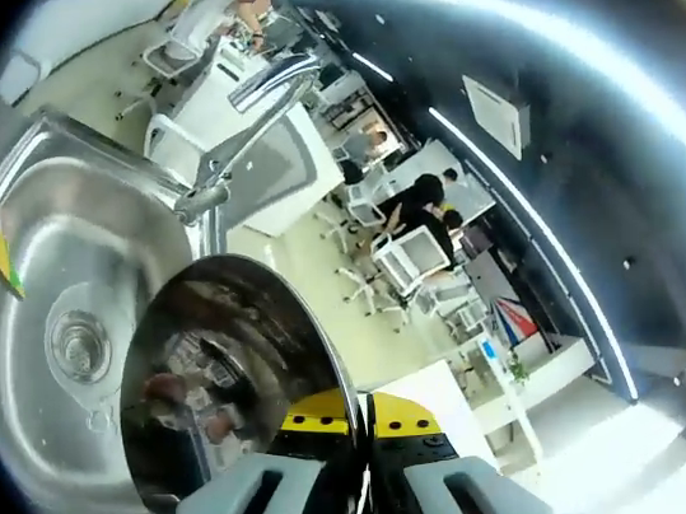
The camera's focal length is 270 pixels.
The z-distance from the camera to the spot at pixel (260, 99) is 0.19 m.
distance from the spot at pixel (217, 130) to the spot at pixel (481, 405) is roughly 3.82 m
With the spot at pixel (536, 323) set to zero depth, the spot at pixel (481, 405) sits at -1.29 m.
